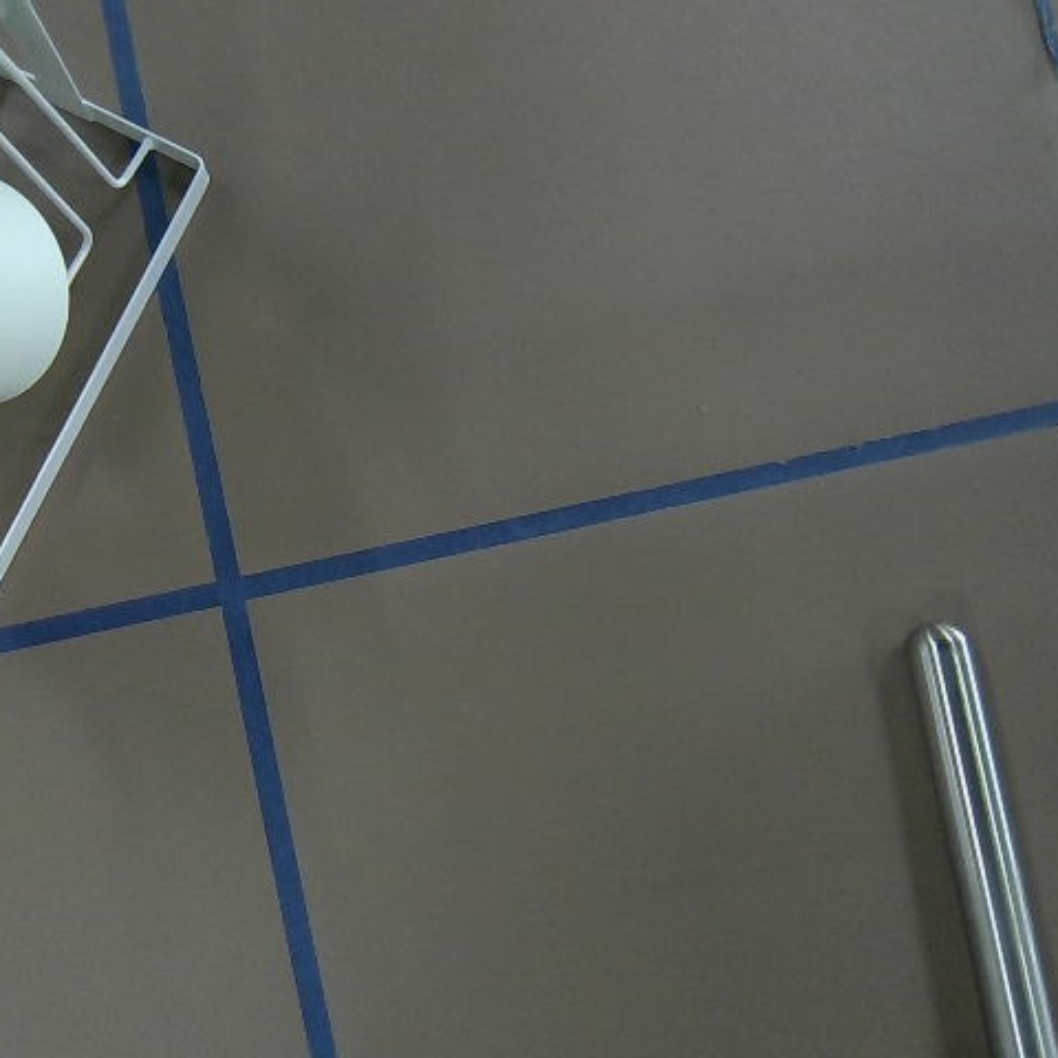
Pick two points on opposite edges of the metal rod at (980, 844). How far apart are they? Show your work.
Physical size: about 2.5 cm
Edge pixels: (952, 850), (1015, 837)
Size in pixels = sqrt((1015 - 952)^2 + (850 - 837)^2) = 64 px
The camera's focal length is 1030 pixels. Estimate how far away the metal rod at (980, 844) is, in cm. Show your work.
Distance = focal length * physical size / size in pixels = 1030 * 2.5 / 64 = 40.2 cm
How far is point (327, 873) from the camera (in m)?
0.404
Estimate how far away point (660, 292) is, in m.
0.434
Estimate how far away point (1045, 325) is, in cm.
44.1
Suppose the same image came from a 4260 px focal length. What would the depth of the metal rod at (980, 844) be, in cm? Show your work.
Distance = focal length * physical size / size in pixels = 4260 * 2.5 / 64 = 166.4 cm
